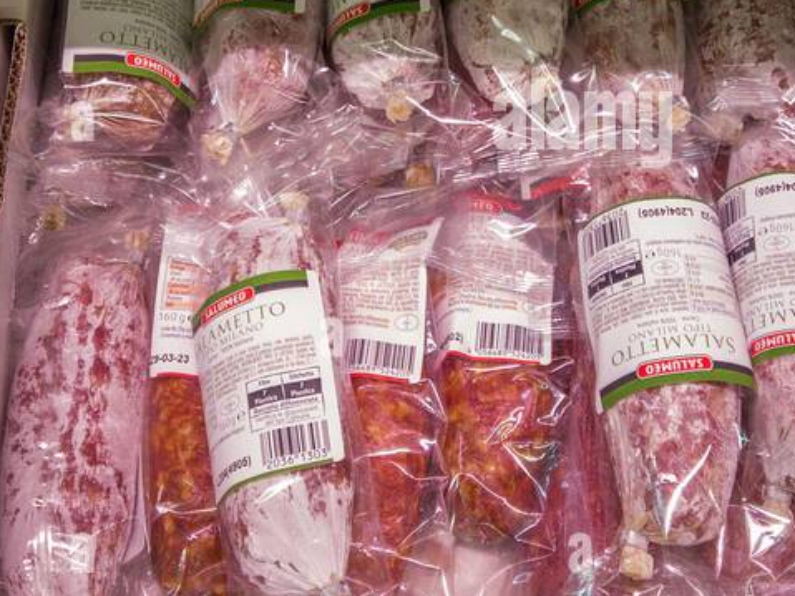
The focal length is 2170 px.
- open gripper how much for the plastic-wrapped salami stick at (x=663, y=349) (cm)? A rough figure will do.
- 4 cm
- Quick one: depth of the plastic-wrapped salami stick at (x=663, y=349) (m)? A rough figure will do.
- 0.63 m
